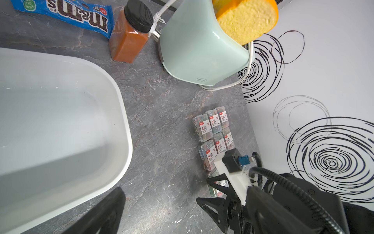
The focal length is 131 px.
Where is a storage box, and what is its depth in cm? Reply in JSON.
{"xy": [127, 131], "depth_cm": 19.1}
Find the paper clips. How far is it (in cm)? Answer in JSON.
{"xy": [215, 121], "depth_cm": 41.0}
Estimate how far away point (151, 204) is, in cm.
25.5
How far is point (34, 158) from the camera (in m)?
0.168
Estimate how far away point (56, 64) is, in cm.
16.2
